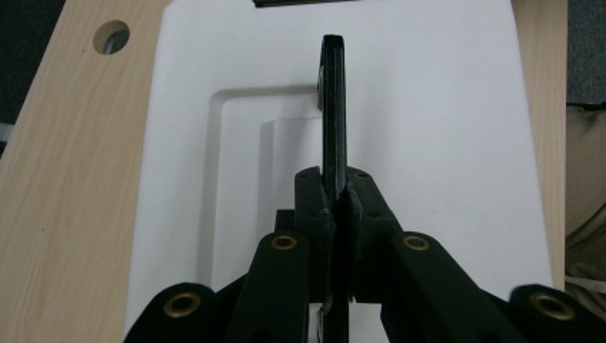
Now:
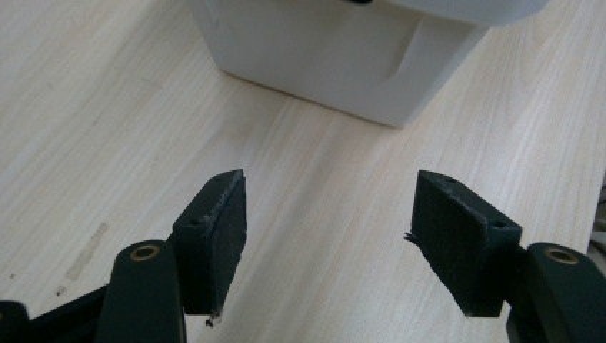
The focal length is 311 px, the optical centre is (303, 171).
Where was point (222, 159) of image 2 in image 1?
out of view
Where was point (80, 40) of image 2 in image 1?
[123, 284]
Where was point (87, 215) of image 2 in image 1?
out of view
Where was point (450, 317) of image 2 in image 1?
out of view
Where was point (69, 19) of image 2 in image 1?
[106, 266]
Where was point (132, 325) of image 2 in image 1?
on the gripper
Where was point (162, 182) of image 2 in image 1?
out of view
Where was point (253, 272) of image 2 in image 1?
out of view
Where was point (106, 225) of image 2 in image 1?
out of view
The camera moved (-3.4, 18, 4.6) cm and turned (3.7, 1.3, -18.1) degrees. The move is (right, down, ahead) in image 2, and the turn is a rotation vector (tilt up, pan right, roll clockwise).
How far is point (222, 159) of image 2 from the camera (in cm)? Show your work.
In image 1: out of view, so can't triangulate
Depth by eye ≈ 22.2 cm
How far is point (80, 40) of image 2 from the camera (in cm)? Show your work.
In image 1: (123, 284)
Lens distortion: small
Corrected for the turn = (123, 284) rotated by (-3.7, -1.3, 18.1) degrees = (79, 243)
Shift in y = 243 - 40 = 203 px
Pixels from centre = 243 - 171 = 72 px
Depth = (focal length × move down - pixels from centre × move ahead) / shift = (311 × 18 - 72 × 4.6) / 203 = (5598 - 331.2) / 203 = 5266.8 / 203 = 25.9 cm
